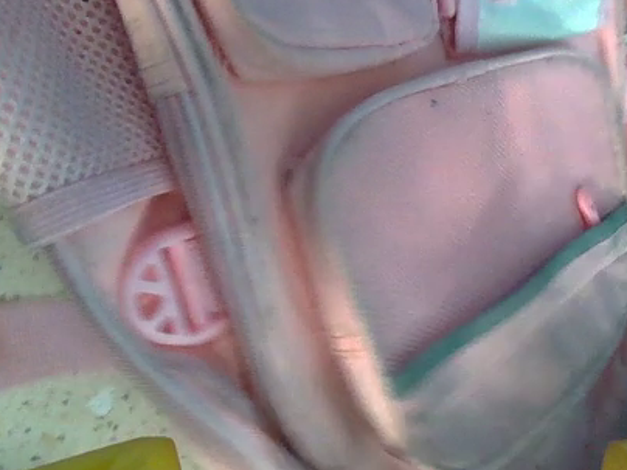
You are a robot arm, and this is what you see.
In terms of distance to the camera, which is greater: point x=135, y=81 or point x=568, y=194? That's point x=568, y=194.
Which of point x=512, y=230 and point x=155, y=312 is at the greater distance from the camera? The more distant is point x=512, y=230.
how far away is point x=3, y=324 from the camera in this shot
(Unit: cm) It's 19.2 centimetres away.
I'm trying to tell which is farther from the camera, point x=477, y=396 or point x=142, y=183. Point x=477, y=396 is further away.
